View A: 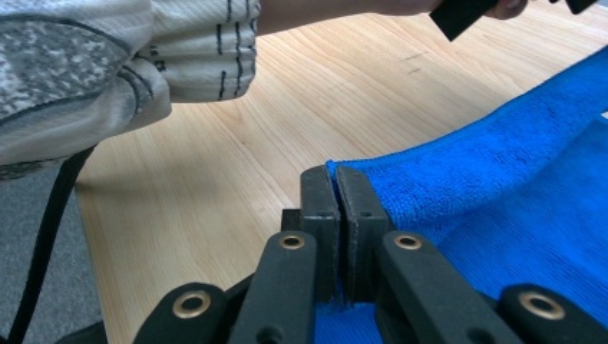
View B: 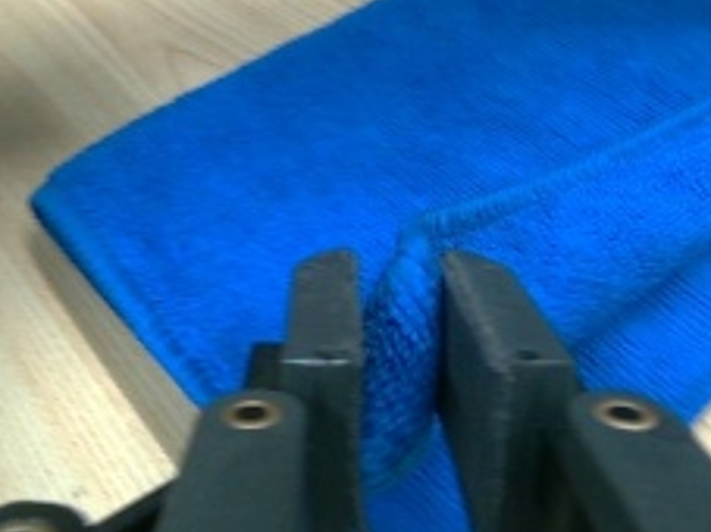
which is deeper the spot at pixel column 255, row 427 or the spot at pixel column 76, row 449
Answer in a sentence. Seen from the camera, of the spot at pixel column 255, row 427 and the spot at pixel column 76, row 449 the further one is the spot at pixel column 76, row 449.
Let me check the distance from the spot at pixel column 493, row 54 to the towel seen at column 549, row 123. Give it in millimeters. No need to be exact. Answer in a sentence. The distance of the spot at pixel column 493, row 54 from the towel seen at column 549, row 123 is about 31 millimeters.
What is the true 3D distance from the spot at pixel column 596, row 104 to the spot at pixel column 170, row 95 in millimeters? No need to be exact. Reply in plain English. Straight-line distance, the spot at pixel column 596, row 104 to the spot at pixel column 170, row 95: 124 millimeters.
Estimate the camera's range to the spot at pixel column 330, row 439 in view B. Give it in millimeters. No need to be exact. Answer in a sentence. In camera coordinates, the spot at pixel column 330, row 439 in view B has a depth of 74 millimeters.
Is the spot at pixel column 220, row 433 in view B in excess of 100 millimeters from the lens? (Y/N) N
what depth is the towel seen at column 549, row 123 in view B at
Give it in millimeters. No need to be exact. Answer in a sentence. Seen from the camera, the towel seen at column 549, row 123 in view B lies at a depth of 190 millimeters.
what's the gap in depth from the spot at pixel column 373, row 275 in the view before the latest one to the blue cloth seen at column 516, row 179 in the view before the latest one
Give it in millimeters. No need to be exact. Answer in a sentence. Compared with the spot at pixel column 373, row 275 in the view before the latest one, the blue cloth seen at column 516, row 179 in the view before the latest one is farther from the lens by 82 millimeters.
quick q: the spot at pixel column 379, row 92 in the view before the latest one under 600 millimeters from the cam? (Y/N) Y
